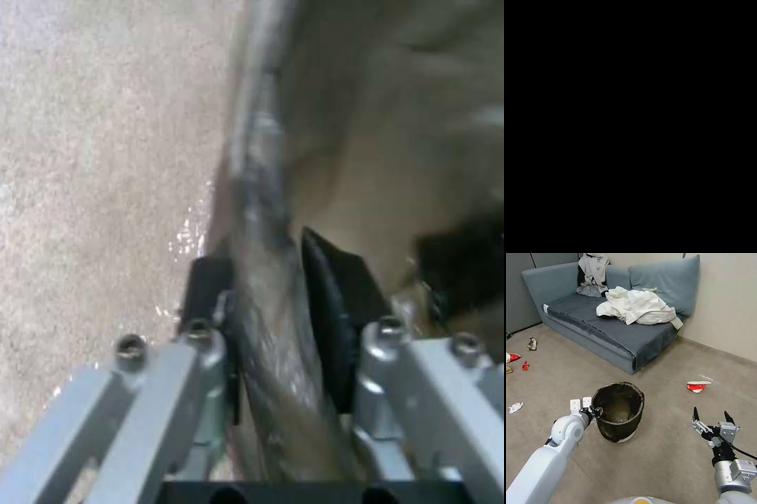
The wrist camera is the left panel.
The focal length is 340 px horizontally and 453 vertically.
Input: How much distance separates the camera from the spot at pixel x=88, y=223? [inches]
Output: 12.8 in
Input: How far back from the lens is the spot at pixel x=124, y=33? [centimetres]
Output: 40.2 cm
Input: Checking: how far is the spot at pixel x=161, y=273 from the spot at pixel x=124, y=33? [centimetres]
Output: 23.4 cm
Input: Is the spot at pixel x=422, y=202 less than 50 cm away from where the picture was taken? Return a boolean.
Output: true
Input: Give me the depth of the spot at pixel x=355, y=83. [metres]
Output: 0.188 m
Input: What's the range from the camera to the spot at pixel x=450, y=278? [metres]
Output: 0.255 m
